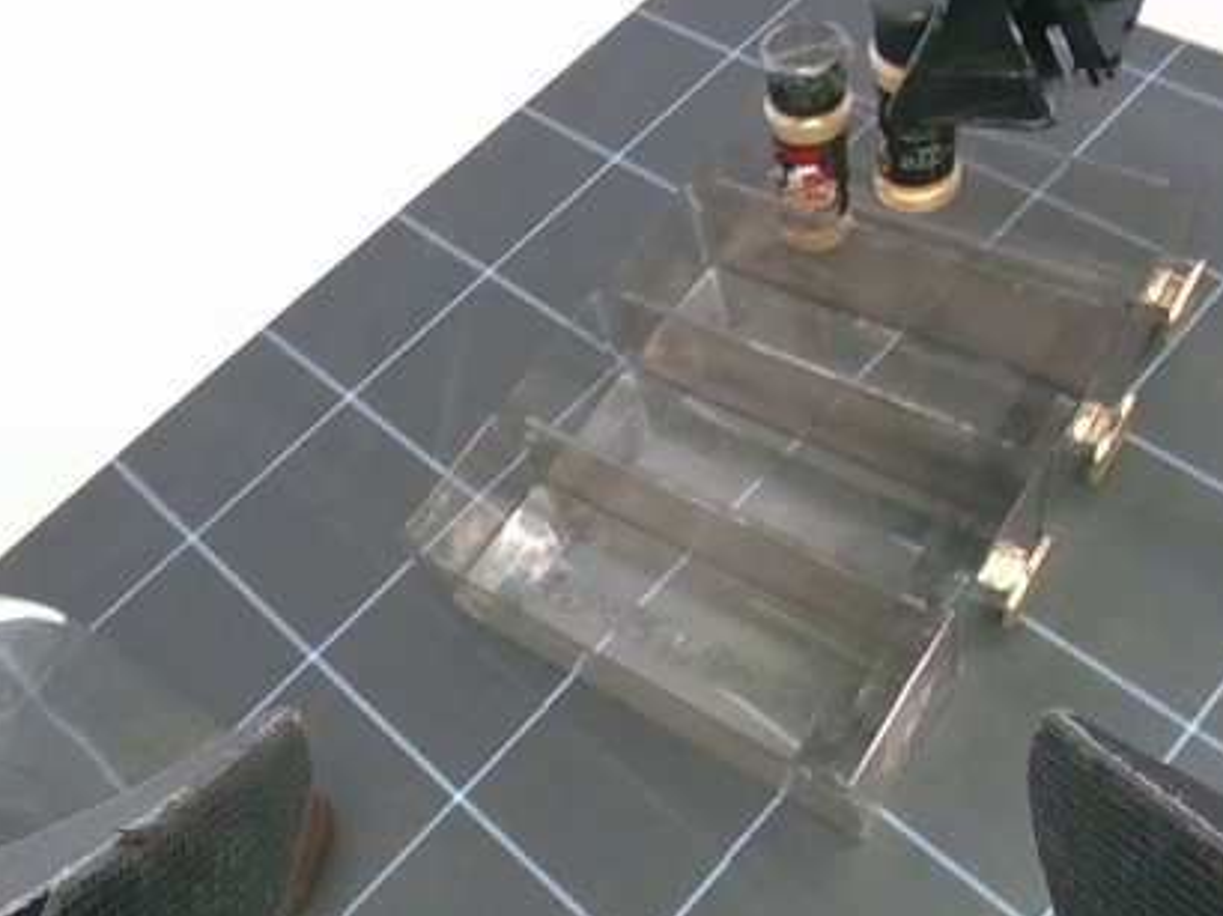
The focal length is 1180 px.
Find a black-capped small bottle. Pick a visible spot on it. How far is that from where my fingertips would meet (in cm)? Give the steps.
Where the fingertips would meet: at (668, 743), depth ≈ 14.9 cm
Black-capped small bottle: at (806, 55), depth ≈ 52.7 cm
Forward = object depth − fingertip depth = 52.7 − 14.9 = 37.8 cm
Right of the fingertips ≈ 5.4 cm
Down from the fingertips ≈ -26.4 cm
Distance = √(forward² + right² + down²) = √(37.8² + 5.4² + (-26.4)²) = 46.4 cm
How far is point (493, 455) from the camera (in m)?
0.55
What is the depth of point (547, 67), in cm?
72.3
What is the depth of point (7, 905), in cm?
8.6
